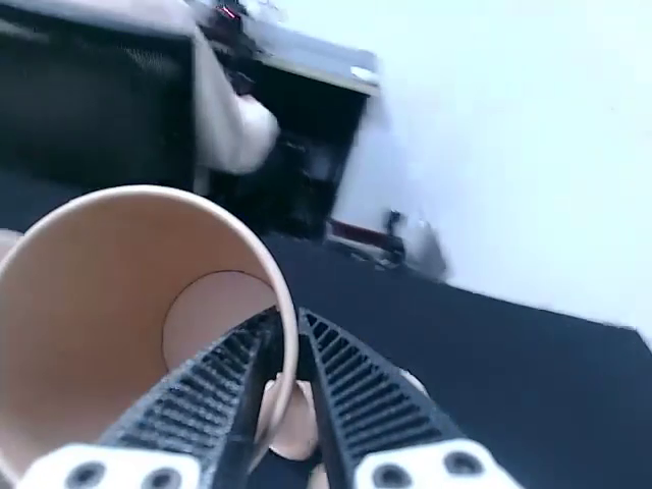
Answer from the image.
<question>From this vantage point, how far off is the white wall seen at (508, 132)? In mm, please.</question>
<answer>Estimated at 1365 millimetres.</answer>
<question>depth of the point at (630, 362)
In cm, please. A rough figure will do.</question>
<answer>The point at (630, 362) sits about 61 centimetres away.</answer>
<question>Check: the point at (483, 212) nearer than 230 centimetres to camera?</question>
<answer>yes</answer>
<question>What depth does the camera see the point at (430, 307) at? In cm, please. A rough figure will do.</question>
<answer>Its depth is about 57 centimetres.</answer>
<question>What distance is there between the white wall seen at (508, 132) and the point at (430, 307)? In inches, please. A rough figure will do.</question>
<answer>Looks like 39 inches.</answer>
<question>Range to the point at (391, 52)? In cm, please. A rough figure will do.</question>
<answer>About 164 centimetres from the camera.</answer>
